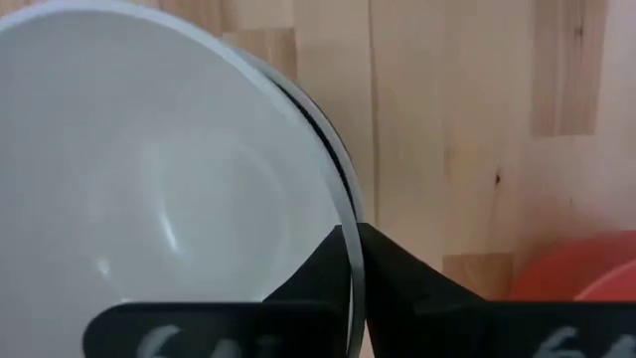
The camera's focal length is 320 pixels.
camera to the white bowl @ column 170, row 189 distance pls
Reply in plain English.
Around 135 mm.
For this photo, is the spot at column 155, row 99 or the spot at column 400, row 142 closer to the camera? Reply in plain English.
The spot at column 155, row 99 sits closer.
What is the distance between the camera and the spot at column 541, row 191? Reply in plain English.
Estimated at 198 mm.
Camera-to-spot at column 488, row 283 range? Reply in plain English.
Somewhere near 211 mm.
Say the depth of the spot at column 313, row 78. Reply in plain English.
Maybe 192 mm.
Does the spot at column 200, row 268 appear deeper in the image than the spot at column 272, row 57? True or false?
False.
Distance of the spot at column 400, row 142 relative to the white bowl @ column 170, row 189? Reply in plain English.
Around 131 mm, point to point.
